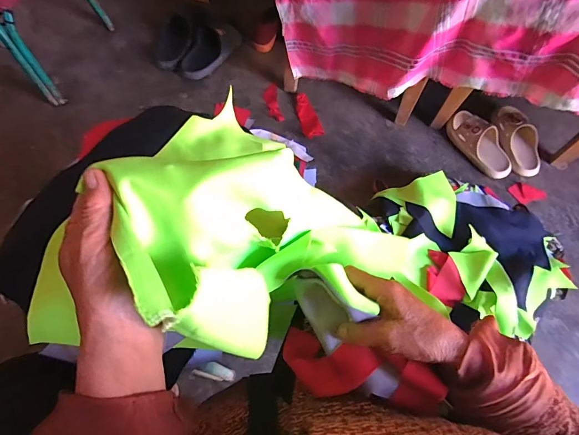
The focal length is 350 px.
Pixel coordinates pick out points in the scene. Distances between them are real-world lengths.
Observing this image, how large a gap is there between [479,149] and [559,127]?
268 mm

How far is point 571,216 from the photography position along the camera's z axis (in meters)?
0.920

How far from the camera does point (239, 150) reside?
465 millimetres

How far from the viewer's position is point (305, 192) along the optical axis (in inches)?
13.15

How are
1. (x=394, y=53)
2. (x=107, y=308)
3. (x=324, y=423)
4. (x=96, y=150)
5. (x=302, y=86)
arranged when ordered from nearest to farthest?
(x=107, y=308) < (x=324, y=423) < (x=96, y=150) < (x=394, y=53) < (x=302, y=86)

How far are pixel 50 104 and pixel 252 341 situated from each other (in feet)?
3.664

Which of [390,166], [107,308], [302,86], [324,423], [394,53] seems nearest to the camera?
[107,308]

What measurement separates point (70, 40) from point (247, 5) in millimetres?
548

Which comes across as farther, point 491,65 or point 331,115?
point 331,115

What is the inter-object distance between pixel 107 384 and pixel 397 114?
0.971 metres

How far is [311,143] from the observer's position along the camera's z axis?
38.95 inches

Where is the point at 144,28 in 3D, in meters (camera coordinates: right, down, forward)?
(-0.456, -0.596, 1.100)

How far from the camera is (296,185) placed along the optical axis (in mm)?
324

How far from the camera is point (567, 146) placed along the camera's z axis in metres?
0.938

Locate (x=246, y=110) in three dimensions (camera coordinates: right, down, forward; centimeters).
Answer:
(-12.5, -31.3, 101.8)

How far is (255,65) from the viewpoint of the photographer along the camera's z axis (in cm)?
111.2

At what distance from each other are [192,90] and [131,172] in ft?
2.999

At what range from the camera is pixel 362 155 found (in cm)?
97.1

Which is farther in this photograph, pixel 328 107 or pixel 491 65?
pixel 328 107

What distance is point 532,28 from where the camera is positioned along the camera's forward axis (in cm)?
58.1

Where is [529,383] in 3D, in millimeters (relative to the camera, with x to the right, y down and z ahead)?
(204, 141, 296)

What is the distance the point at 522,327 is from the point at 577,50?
0.530 m
